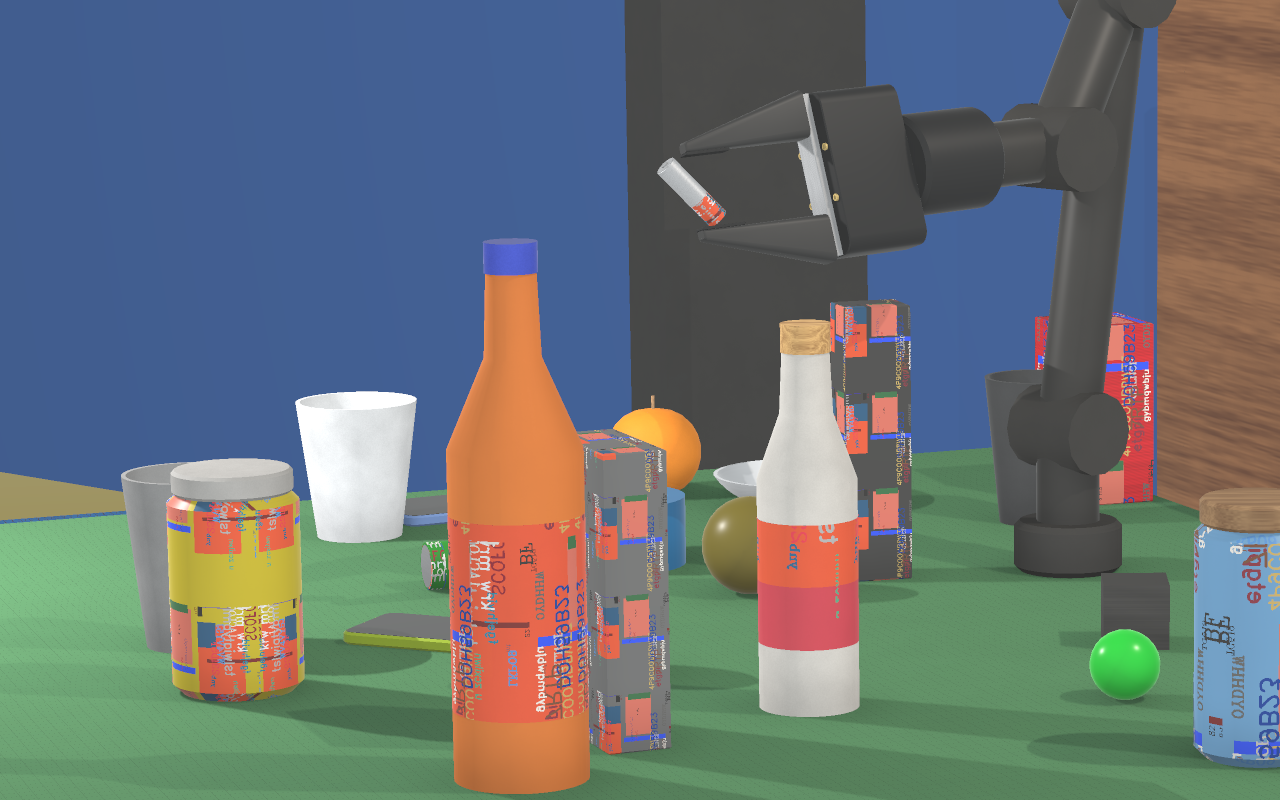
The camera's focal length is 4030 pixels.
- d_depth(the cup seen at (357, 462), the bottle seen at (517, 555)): 0.75 m
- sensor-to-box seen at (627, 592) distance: 2.29 m
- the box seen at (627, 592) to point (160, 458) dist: 5.01 m
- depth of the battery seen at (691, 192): 2.57 m
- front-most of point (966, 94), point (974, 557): Point (974, 557)
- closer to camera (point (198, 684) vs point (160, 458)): Point (198, 684)
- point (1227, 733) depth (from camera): 2.24 m
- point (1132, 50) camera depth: 2.77 m
